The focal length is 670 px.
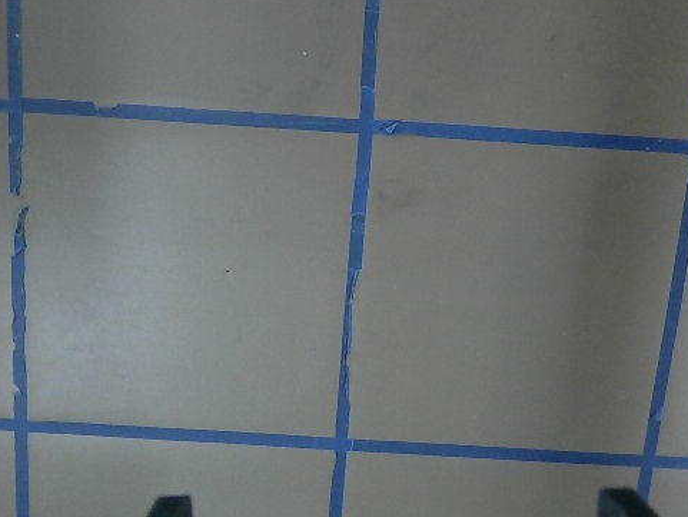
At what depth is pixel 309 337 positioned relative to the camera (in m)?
0.496

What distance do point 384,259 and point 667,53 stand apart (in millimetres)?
242

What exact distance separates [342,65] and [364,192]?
8.9 centimetres

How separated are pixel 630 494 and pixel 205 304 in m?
0.387

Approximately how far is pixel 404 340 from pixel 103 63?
290mm

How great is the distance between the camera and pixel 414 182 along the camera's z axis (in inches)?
18.75

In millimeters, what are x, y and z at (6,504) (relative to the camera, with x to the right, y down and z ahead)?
(-265, 193, 518)

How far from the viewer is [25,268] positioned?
48.5 cm

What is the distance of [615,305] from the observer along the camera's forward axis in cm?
49.3

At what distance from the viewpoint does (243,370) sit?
0.500 metres

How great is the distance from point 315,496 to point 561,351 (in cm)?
22.0

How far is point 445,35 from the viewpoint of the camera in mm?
458

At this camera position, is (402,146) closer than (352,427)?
Yes

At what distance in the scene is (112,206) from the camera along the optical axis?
0.477m

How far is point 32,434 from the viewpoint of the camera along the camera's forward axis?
50.8cm

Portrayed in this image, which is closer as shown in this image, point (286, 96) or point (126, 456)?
point (286, 96)

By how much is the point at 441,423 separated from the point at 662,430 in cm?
17.1

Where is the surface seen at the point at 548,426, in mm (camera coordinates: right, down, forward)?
(157, 129, 510)

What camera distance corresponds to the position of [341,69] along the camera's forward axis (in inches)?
18.18

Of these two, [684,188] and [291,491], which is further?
[291,491]

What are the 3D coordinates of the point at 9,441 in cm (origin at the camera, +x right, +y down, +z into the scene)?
(-25.8, 14.1, 50.9)
